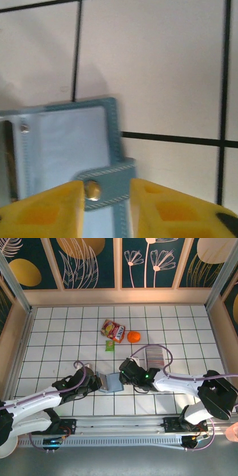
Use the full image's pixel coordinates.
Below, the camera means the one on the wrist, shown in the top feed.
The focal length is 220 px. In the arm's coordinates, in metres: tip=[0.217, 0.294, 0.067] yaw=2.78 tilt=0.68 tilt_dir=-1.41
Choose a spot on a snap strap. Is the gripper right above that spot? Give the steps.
Snap strap: at (107, 183)
Spot straight below the gripper: (136, 173)
Gap right in the picture ≈ -0.016 m
Gap up in the picture ≈ -0.006 m
Picture right, in the arm's axes = (cos(yaw), sin(yaw)) = (cos(2.78), sin(2.78)) = (-0.935, 0.354)
Picture up, in the arm's axes = (-sin(yaw), cos(yaw)) = (-0.354, -0.935)
Move = gap right × picture right + gap up × picture up = -0.016 × (-0.935, 0.354) + (-0.006) × (-0.354, -0.935) = (0.017, 0.000) m
New position = tip + move = (0.217, 0.294) + (0.017, 0.000) = (0.234, 0.294) m
Distance to move = √(0.017² + 0.000²) = 0.017 m
Lined up (within 0.02 m)? 0.017 < 0.02, so yes
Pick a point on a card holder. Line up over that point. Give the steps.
Card holder: at (67, 142)
Spot straight below the gripper: (136, 173)
Gap right in the picture ≈ -0.052 m
Gap up in the picture ≈ 0.019 m
Picture right, in the arm's axes = (cos(yaw), sin(yaw)) = (cos(2.78), sin(2.78)) = (-0.935, 0.354)
Picture up, in the arm's axes = (-sin(yaw), cos(yaw)) = (-0.354, -0.935)
Move = gap right × picture right + gap up × picture up = -0.052 × (-0.935, 0.354) + 0.019 × (-0.354, -0.935) = (0.042, -0.036) m
New position = tip + move = (0.217, 0.294) + (0.042, -0.036) = (0.259, 0.258) m
Distance to move = √(0.042² + (-0.036)²) = 0.055 m
Lined up before the move (within 0.02 m)? 0.055 ≥ 0.02, so no
